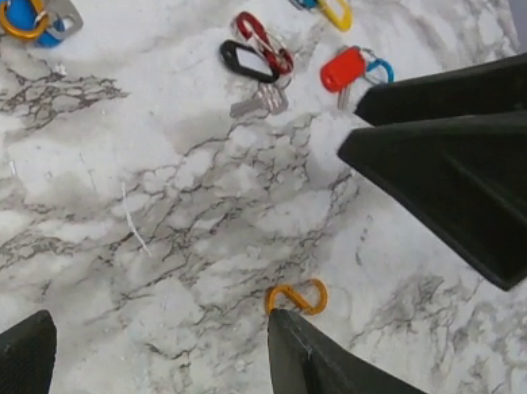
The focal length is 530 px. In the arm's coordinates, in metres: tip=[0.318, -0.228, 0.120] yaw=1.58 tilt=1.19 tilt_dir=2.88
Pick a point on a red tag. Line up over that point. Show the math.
Red tag: pixel (345, 68)
Where the gripper would land: (34, 343)
Gap right in the image ~ 0.216 m
Gap up in the image ~ 0.209 m
Image right, in the arm's axes = (cos(yaw), sin(yaw)) = (cos(1.58), sin(1.58)) = (-0.009, 1.000)
Image up, in the arm's axes = (-sin(yaw), cos(yaw)) = (-1.000, -0.009)
Move = gap right * image right + gap up * image up = 0.216 * (-0.009, 1.000) + 0.209 * (-1.000, -0.009) = (-0.211, 0.214) m
New position = tip + move = (0.318, -0.228) + (-0.211, 0.214) = (0.107, -0.014) m
Distance to move = sqrt((-0.211)**2 + 0.214**2) = 0.301 m
Already lined up (within 0.02 m)? 0.301 >= 0.02, so no
